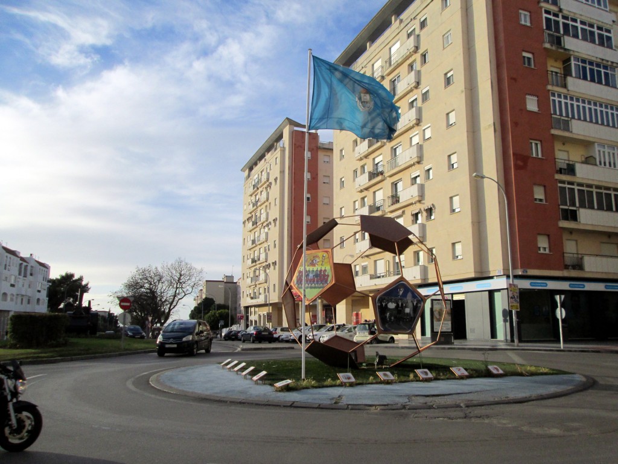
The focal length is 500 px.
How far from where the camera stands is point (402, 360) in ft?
44.5

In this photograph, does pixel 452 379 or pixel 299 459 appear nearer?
pixel 299 459

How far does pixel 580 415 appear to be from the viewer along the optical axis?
8008 millimetres

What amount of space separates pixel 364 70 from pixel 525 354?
33.2 metres

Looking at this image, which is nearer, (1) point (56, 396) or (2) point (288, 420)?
(2) point (288, 420)

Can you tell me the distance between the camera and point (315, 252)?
13133 mm

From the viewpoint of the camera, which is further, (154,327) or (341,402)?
(154,327)

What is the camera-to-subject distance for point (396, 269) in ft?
133

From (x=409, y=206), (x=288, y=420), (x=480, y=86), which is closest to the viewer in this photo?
(x=288, y=420)

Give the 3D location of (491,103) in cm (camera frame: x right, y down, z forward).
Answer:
(1173, -828, 3206)

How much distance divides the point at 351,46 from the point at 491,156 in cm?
2242

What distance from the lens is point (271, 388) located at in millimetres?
10578

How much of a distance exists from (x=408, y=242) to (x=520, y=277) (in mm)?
19366

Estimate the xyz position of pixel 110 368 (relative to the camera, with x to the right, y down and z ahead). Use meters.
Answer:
(-6.41, 4.41, 16.09)

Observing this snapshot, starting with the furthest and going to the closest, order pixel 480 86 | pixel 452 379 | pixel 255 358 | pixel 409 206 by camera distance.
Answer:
1. pixel 409 206
2. pixel 480 86
3. pixel 255 358
4. pixel 452 379

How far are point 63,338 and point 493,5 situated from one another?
108 ft

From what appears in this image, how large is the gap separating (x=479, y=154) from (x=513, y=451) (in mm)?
29385

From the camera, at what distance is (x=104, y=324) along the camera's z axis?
79625 mm

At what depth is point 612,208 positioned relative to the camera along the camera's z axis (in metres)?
33.8

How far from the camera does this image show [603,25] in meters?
36.3

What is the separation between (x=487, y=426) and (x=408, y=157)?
33.7 meters

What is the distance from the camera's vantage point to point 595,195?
33562 mm

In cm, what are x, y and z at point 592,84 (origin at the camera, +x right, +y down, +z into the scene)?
(1975, -1029, 3478)
